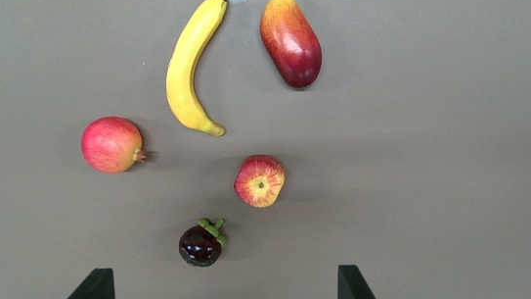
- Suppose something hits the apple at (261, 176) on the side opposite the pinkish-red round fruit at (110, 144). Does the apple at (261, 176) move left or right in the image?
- Left.
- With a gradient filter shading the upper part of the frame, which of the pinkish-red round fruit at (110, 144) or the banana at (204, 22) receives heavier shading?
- The banana.
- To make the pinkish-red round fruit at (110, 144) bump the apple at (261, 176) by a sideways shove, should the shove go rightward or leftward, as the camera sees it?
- Rightward.
